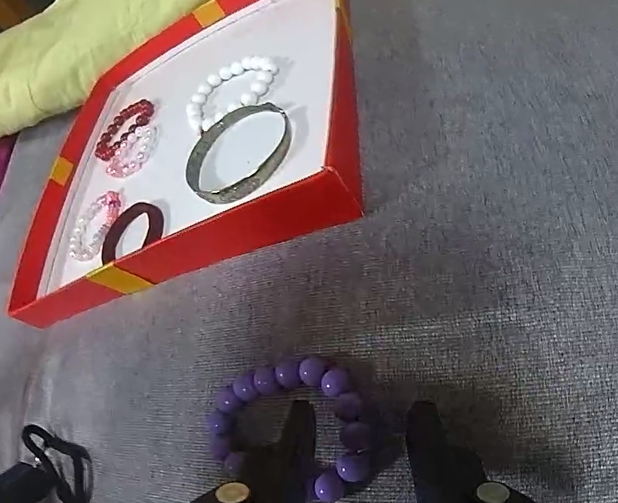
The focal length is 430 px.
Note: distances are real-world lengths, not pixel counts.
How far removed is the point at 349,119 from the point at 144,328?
0.138 m

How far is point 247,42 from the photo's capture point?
294 millimetres

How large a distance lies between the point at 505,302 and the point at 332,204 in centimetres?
7.2

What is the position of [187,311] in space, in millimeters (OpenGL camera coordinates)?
(-56, -26, -187)

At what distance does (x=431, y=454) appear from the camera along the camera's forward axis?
3.28 inches

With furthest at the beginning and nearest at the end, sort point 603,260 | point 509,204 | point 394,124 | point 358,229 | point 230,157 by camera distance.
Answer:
point 230,157 > point 394,124 > point 358,229 > point 509,204 > point 603,260

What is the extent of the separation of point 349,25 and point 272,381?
0.224m

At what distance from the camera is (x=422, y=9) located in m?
0.234

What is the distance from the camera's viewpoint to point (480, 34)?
7.81 inches

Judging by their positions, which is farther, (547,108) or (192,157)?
(192,157)

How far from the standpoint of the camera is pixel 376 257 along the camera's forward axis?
154 mm

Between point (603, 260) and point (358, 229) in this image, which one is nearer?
point (603, 260)

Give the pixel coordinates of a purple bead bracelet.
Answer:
(280, 376)

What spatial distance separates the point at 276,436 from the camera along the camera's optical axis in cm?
13.8

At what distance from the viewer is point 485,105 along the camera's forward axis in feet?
0.557

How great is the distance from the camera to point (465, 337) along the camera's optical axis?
12.4 cm

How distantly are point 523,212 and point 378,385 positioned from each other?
0.259 feet

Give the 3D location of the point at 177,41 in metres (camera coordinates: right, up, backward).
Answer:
(-0.128, 0.200, -0.355)
